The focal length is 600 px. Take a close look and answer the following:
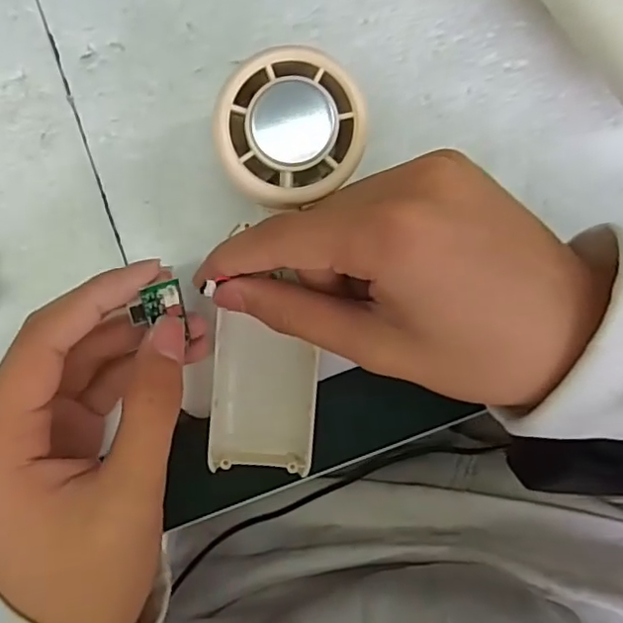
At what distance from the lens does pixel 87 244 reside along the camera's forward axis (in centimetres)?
25.0

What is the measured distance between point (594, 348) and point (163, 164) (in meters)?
0.179

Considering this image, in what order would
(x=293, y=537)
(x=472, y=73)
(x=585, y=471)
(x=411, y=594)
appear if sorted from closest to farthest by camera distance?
(x=585, y=471)
(x=472, y=73)
(x=411, y=594)
(x=293, y=537)

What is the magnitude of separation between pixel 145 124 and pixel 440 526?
29.8cm

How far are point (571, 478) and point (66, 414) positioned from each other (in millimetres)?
199

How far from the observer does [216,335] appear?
24.4 cm

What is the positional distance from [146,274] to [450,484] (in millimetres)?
272

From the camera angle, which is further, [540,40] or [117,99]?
[540,40]

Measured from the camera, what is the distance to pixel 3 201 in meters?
0.244

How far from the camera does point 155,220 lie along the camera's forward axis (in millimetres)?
256

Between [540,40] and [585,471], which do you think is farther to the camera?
[540,40]

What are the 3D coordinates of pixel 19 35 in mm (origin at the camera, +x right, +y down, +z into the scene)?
(-132, -125, 246)

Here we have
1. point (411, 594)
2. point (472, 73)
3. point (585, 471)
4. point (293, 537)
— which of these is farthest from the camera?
point (293, 537)

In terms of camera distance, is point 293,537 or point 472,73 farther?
point 293,537

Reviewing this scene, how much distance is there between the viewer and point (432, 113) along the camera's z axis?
281 mm

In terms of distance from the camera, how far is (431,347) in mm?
205

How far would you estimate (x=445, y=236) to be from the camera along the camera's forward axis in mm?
185

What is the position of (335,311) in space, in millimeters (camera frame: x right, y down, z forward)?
(6, -1, 218)

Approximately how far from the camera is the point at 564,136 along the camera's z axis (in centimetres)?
29.0

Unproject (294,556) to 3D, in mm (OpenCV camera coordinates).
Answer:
(-15, 148, 377)

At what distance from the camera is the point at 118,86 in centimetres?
25.6

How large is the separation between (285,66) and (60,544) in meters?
0.179

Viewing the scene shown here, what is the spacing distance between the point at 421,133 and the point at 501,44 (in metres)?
0.058
